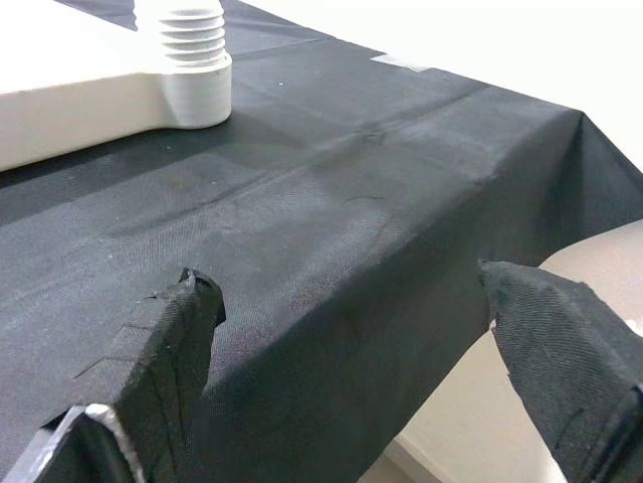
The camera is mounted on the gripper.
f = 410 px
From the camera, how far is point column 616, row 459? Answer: 2.5 in.
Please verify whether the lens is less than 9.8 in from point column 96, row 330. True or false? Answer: True.
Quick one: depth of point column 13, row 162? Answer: 7.8 in.
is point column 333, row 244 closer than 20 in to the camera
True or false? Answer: True.
